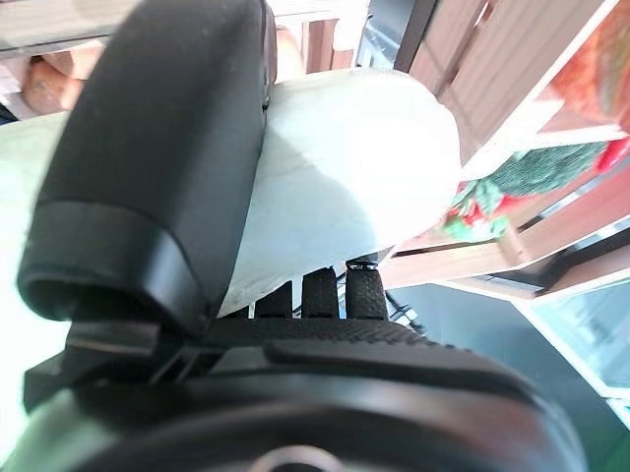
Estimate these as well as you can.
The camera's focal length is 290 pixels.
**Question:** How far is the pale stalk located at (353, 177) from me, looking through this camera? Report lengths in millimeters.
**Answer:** Depth: 88 millimeters.

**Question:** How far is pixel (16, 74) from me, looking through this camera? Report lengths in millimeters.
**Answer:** The camera is 259 millimeters from pixel (16, 74).

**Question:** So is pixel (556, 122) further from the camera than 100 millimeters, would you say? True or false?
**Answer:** true

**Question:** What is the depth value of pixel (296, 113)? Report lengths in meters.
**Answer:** Around 0.084 meters.

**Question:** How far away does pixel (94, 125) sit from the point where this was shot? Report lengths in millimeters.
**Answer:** Roughly 47 millimeters.

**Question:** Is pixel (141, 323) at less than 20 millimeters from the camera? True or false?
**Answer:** false

